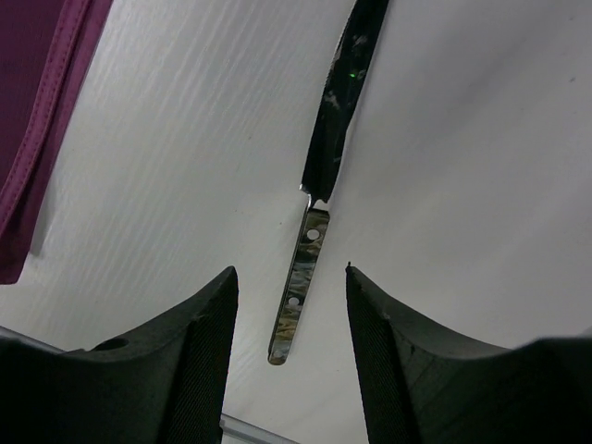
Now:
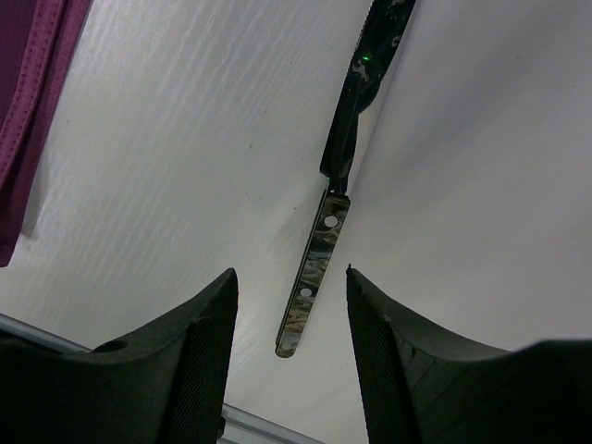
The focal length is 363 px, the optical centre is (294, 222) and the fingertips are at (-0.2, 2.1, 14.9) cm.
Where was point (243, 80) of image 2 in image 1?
[230, 110]
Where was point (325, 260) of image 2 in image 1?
[309, 270]
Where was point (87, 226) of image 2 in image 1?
[90, 244]
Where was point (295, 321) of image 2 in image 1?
[285, 329]
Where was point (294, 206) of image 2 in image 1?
[280, 221]
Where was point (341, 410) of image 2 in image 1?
[334, 418]
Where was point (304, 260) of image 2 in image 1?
[291, 271]
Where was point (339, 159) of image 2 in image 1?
[318, 176]
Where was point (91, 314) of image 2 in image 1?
[93, 327]
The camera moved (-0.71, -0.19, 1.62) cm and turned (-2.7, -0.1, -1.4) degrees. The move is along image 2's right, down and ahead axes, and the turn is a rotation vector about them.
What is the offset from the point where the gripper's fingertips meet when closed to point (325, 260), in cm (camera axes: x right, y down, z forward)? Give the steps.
In image 1: (309, 270)
Lens distortion: small
Corrected for the turn = (309, 270) rotated by (2.7, 0.1, 1.4) degrees = (309, 253)
Parallax in x = 309 − 325 = -16 px
Pixels from centre = 309 − 294 = 15 px
Depth = (focal length × move right − pixels from centre × move ahead) / parallax = (363 × (-0.71) − 15 × 1.62) / (-16) = (-257.73 − 24.3) / (-16) = -282.03 / (-16) = 17.6 cm
Right of the camera = (x − centre x) × depth / focal length = (325 − 294) × 17.6 / 363 = 1.5 cm
Down from the camera = (y − centre y) × depth / focal length = (260 − 222) × 17.6 / 363 = 1.8 cm
Offset = (right, down, depth) − fingertips = (1.5, 1.8, 17.6) − (-0.2, 2.1, 14.9) = (1.7, -0.3, 2.7) cm
Between the fingers? no
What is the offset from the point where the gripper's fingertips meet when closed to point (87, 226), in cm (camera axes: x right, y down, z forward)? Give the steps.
In image 1: (90, 244)
Lens distortion: small
Corrected for the turn = (90, 244) rotated by (2.7, 0.1, 1.4) degrees = (91, 222)
Parallax in x = 91 − 87 = 4 px, too small to triangulate
Estimated depth ≈ 18.0 cm
Right of the camera = (x − centre x) × depth / focal length = (87 − 294) × 18.0 / 363 = -10.3 cm
Down from the camera = (y − centre y) × depth / focal length = (226 − 222) × 18.0 / 363 = 0.2 cm
Offset = (right, down, depth) − fingertips = (-10.3, 0.2, 18.0) − (-0.2, 2.1, 14.9) = (-10.1, -1.9, 3.1) cm
Between the fingers? no
